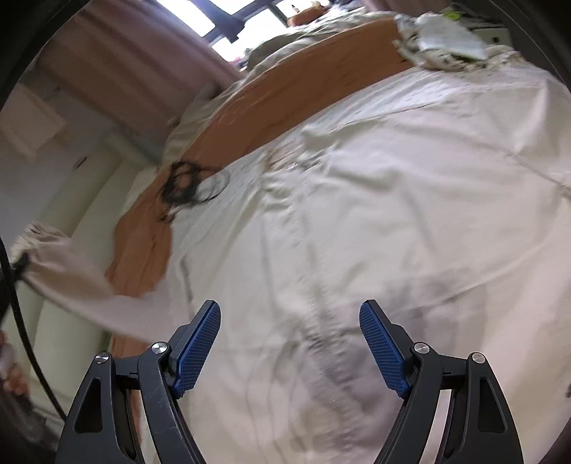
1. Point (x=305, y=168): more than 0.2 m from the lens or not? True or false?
true
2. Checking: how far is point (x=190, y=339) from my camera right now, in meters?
around 0.08 m
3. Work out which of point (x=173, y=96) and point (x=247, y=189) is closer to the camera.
point (x=247, y=189)
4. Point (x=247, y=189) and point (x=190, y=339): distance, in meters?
around 0.42 m
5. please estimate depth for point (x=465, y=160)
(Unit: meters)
around 0.20 m
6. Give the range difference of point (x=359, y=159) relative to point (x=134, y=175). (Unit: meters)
around -0.89 m
